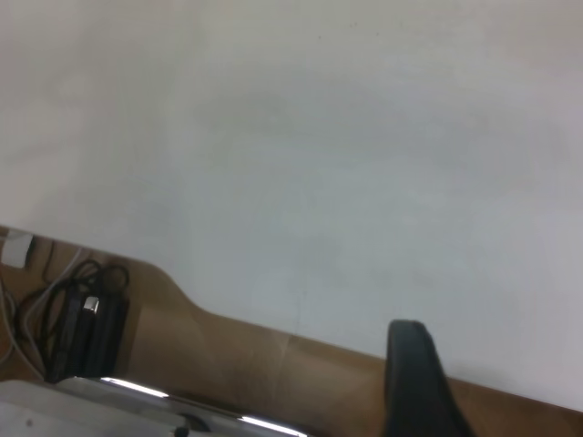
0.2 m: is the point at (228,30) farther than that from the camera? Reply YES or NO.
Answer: YES
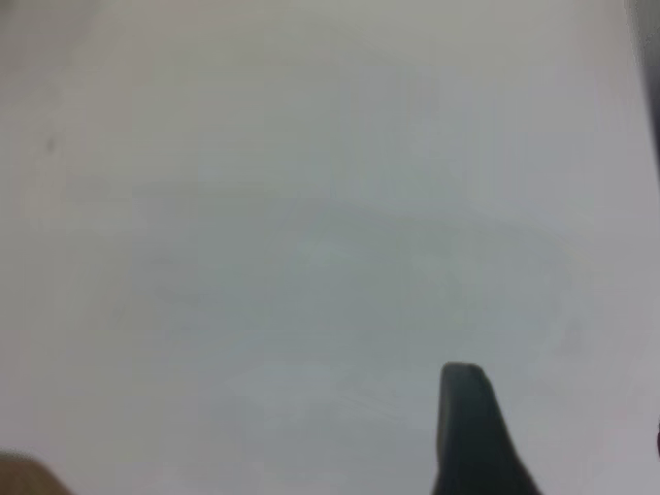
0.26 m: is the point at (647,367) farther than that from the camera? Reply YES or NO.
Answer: YES
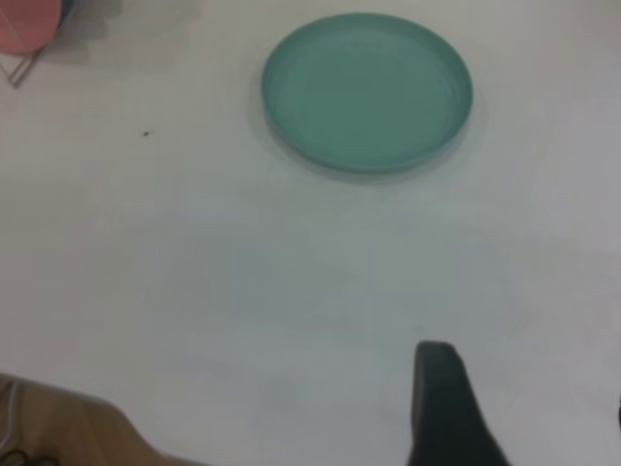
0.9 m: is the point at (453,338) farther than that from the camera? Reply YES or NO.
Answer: NO
